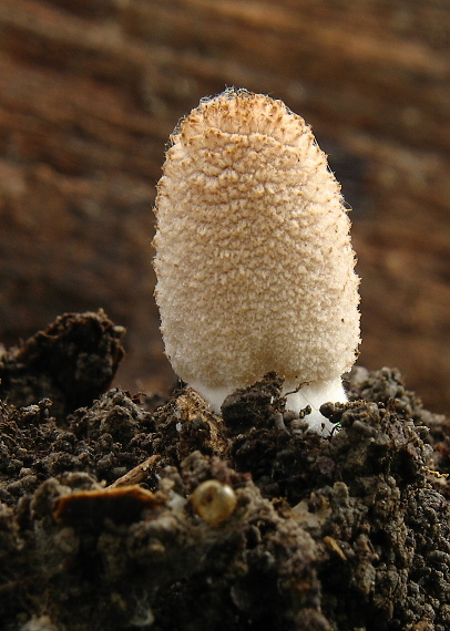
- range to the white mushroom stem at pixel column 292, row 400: 7.0 centimetres
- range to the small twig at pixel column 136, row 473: 6.5 centimetres
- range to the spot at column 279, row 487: 6.4 centimetres
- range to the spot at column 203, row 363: 7.0 centimetres
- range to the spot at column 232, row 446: 6.5 centimetres
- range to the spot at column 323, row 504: 6.1 centimetres
